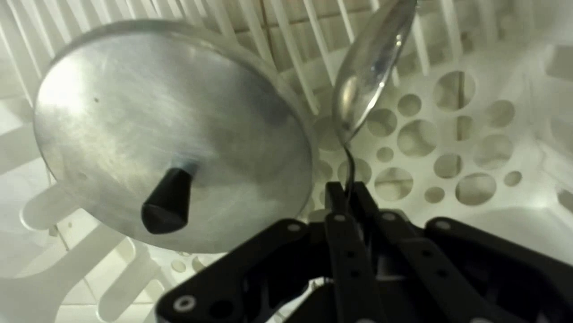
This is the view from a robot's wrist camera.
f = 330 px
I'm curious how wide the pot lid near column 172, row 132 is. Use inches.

5.8

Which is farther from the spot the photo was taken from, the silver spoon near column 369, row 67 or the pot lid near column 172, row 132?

pot lid

